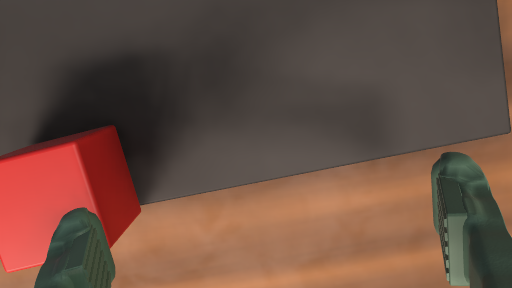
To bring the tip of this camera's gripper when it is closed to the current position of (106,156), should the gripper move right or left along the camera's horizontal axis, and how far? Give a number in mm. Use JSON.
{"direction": "left", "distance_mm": 75}

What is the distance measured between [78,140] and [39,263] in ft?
0.189

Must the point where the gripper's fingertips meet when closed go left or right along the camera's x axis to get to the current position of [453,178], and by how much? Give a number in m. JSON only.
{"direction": "right", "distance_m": 0.062}

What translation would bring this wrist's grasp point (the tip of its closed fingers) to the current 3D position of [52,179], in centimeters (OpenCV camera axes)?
(-9.0, -1.3, 1.4)

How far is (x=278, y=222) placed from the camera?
266 mm

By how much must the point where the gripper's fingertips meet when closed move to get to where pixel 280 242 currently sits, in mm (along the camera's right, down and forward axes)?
(11, 31, 94)

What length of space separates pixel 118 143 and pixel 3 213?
6.2cm

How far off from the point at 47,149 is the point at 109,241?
0.047 m

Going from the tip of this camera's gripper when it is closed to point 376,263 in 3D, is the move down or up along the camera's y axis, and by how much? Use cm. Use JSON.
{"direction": "down", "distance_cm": 4.3}

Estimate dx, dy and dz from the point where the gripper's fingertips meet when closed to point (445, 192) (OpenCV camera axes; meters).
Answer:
(0.057, -0.013, -0.032)

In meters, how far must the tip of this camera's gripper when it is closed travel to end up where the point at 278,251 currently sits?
0.102

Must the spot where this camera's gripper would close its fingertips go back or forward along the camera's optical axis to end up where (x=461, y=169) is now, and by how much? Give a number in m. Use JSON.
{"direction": "back", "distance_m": 0.024}

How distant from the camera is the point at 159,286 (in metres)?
0.276

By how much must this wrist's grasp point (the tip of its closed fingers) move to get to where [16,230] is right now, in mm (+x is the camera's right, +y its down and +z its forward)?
(-107, 9, 19)

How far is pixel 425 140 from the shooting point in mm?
231

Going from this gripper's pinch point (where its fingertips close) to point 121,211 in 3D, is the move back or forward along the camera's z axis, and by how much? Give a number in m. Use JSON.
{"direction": "forward", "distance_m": 0.040}

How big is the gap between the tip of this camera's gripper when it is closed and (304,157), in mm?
67

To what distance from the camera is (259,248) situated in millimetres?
269

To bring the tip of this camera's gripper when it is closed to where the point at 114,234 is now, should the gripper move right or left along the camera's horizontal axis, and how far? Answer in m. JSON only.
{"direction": "left", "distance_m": 0.067}

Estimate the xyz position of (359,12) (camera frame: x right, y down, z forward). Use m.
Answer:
(0.051, -0.065, 0.220)
